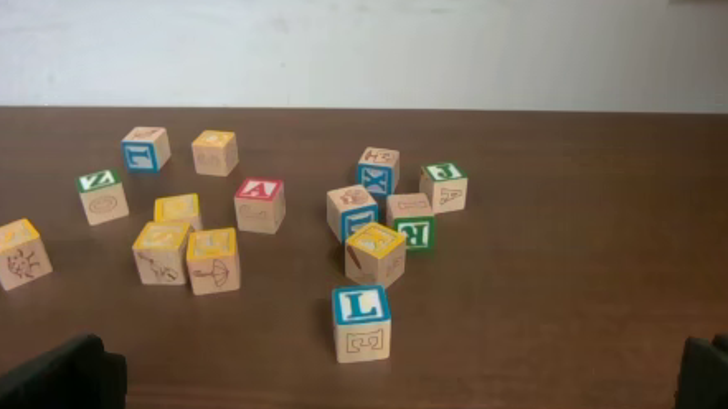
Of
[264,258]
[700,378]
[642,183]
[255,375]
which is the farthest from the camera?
[642,183]

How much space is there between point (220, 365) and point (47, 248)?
188 mm

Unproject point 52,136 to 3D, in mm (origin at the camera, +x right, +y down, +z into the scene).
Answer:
(-327, -72, 561)

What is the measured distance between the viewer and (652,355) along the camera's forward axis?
318 millimetres

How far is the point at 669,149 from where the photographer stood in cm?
54.5

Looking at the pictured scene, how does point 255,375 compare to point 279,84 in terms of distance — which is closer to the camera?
point 255,375

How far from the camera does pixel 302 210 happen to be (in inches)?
17.58

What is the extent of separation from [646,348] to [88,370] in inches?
12.82

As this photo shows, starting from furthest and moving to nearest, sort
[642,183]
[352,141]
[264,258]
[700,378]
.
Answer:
[352,141], [642,183], [264,258], [700,378]

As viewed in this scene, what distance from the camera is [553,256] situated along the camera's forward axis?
396 mm

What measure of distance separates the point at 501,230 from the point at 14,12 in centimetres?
55.7

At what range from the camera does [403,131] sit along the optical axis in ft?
1.885

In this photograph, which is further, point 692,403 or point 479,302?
point 479,302

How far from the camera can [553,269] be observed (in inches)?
15.09

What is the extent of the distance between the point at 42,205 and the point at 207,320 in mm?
217

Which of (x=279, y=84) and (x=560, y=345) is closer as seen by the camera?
(x=560, y=345)

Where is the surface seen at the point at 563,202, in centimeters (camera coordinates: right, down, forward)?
(17.2, -0.2, 45.7)

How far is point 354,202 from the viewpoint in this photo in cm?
39.9

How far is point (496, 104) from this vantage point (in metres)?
0.626

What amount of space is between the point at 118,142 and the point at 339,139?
22.7 centimetres

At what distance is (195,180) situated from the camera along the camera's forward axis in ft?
1.599

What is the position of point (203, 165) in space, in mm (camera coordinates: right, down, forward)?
(-147, -36, 493)

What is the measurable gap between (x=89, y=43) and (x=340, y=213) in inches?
15.53
